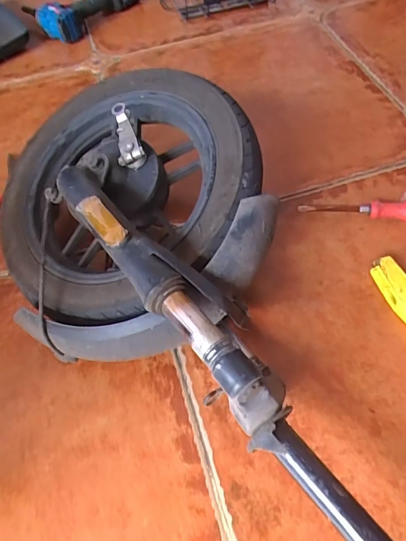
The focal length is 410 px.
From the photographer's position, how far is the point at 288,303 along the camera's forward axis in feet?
1.78

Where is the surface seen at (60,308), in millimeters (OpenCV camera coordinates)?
(-162, 43, 468)

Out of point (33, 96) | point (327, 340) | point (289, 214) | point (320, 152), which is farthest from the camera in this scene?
point (33, 96)

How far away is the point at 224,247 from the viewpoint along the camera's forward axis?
1.357 ft

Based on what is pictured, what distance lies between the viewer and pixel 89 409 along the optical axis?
1.595ft

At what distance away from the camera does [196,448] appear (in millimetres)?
457

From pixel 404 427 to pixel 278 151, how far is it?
0.44 meters

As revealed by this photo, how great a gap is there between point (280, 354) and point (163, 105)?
35.0cm

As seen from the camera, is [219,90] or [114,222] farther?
[219,90]

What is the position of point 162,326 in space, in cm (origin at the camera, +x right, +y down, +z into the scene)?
(-4.0, 5.6, 41.4)

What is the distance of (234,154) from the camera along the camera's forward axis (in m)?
0.46

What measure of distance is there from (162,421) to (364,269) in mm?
330

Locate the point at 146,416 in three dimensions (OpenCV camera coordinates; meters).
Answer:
(-0.065, 0.168, 0.477)

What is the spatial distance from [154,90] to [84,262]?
0.24m

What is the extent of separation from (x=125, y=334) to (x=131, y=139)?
22.7 cm

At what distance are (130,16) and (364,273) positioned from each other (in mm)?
771

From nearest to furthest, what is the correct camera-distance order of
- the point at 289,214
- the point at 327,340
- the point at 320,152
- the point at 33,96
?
the point at 327,340 → the point at 289,214 → the point at 320,152 → the point at 33,96

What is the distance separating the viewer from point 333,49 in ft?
2.62

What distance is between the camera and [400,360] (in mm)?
495

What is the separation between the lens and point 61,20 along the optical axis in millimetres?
851

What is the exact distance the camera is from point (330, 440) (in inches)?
17.89

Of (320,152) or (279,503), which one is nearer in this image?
(279,503)

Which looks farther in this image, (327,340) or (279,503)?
(327,340)
